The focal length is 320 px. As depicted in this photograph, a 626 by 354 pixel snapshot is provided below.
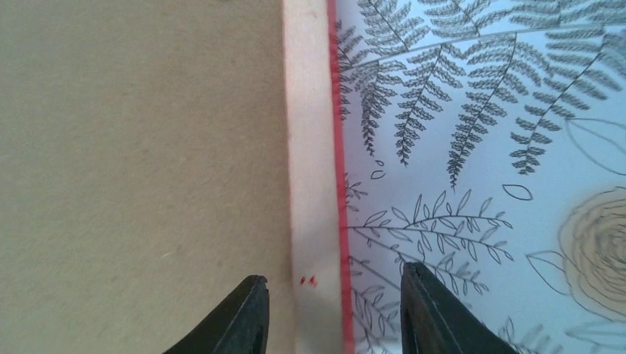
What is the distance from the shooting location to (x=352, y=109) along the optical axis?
120mm

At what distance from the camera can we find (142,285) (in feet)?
0.409

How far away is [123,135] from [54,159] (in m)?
0.037

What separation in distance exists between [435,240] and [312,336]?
54mm

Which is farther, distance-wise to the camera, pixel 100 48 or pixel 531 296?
pixel 100 48

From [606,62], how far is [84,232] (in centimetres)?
20.3

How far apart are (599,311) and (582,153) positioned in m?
0.049

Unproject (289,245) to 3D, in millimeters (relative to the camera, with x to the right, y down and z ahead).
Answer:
(-9, 24, 114)

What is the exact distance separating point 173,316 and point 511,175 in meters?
0.132

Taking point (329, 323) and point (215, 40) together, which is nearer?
point (329, 323)

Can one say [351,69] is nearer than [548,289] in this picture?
No

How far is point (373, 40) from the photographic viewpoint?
0.120 m

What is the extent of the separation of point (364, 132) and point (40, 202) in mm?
144

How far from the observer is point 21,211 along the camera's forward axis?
5.54 inches

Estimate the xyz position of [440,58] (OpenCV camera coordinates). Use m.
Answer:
(0.046, -0.044, 0.114)

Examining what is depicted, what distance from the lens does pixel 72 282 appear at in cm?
13.1

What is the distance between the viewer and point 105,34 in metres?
0.140

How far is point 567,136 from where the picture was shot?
102 mm

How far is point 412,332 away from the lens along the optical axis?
3.28 inches

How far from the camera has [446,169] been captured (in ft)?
0.361

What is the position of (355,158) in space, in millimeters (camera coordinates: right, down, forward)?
(15, -8, 118)
